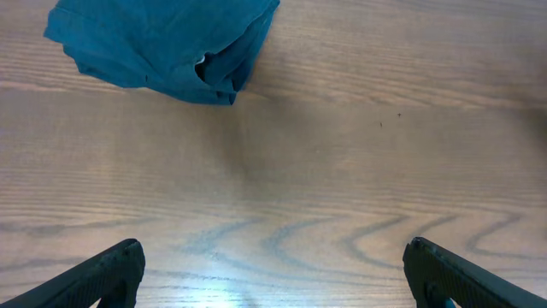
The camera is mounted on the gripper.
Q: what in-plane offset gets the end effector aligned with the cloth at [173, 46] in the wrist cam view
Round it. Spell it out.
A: left: thirteen centimetres, up: four centimetres
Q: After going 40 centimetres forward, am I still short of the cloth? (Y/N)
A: N
